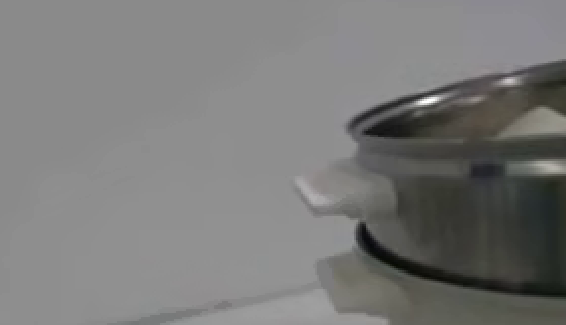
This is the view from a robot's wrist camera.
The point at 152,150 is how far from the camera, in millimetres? I'd estimate 716 millimetres.
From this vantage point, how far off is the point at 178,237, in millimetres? That's 737 millimetres.
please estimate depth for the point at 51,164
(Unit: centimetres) 69.4 centimetres.
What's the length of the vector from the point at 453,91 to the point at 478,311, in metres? The distance is about 0.235 metres.
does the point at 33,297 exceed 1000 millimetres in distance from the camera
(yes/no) no
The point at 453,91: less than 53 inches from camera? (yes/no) yes
